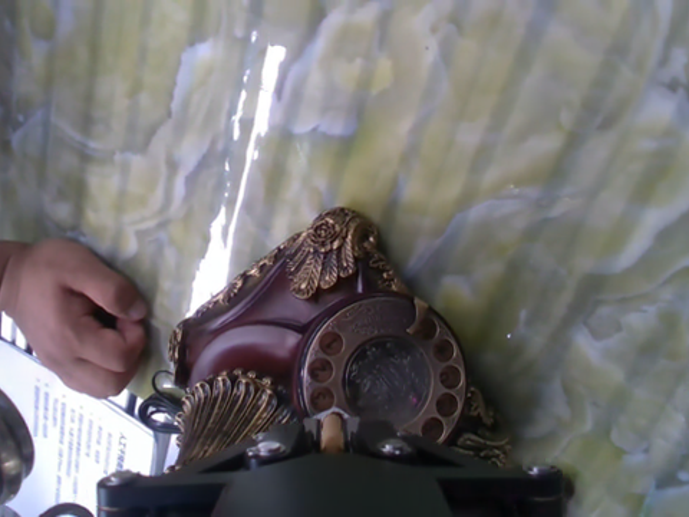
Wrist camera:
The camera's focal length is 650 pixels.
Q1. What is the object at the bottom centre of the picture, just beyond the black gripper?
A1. It is an old-fashioned rotary telephone.

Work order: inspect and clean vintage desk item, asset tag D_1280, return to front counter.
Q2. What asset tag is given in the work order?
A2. The asset tag is D_1280.

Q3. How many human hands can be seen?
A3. There is one human hand in view.

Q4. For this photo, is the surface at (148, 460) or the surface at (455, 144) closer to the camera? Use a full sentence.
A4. The nearer to the camera, of the surface at (148, 460) and the surface at (455, 144), is the surface at (455, 144).

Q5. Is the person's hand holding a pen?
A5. No, the hand isn't holding a pen.

